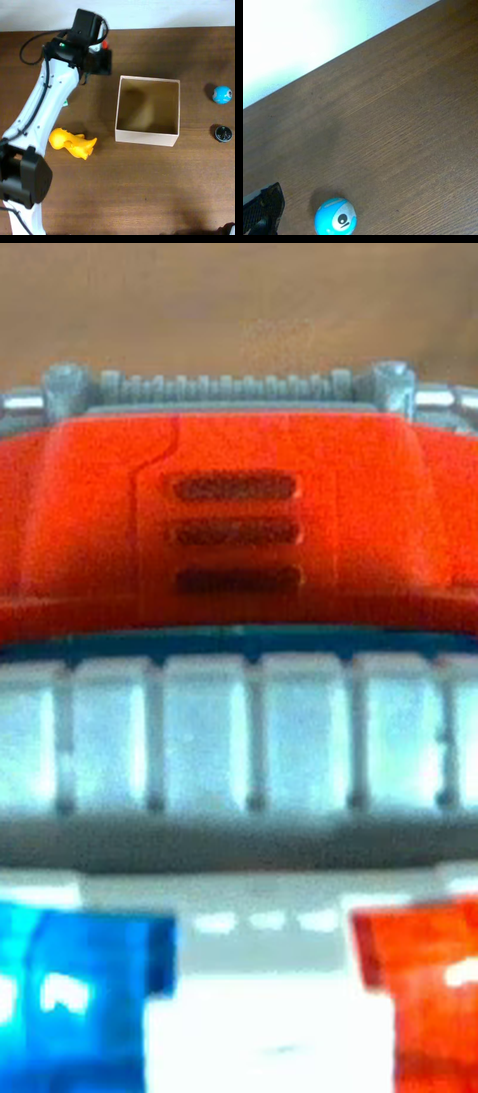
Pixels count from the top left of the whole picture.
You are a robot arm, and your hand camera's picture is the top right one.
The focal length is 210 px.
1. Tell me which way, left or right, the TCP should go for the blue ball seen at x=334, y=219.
I'd say left.
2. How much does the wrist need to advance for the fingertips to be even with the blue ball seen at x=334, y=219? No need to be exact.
13 centimeters from the fingertips.
